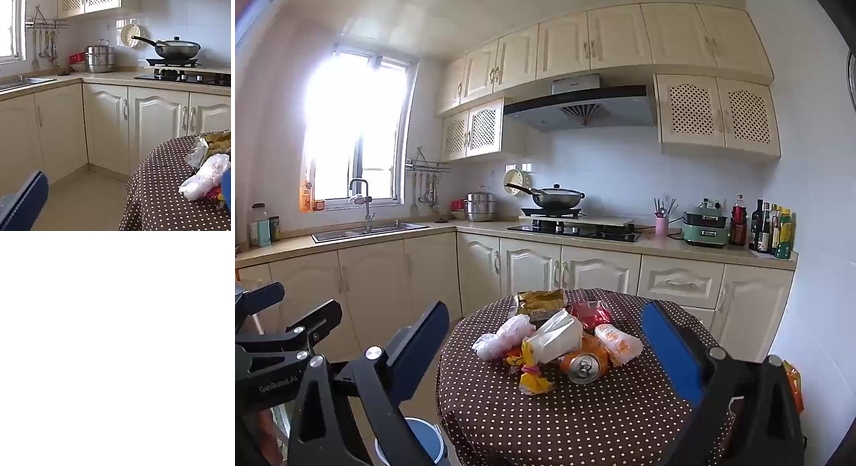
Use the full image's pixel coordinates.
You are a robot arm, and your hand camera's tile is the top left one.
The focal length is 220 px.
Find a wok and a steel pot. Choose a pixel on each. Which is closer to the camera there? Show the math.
Wok: pixel (177, 49), depth ≈ 141.0 cm
Steel pot: pixel (100, 58), depth ≈ 186.0 cm
Depths: 141.0 < 186.0
Answer: wok
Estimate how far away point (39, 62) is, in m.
1.866
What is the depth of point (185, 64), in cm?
145.9
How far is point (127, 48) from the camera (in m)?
1.987
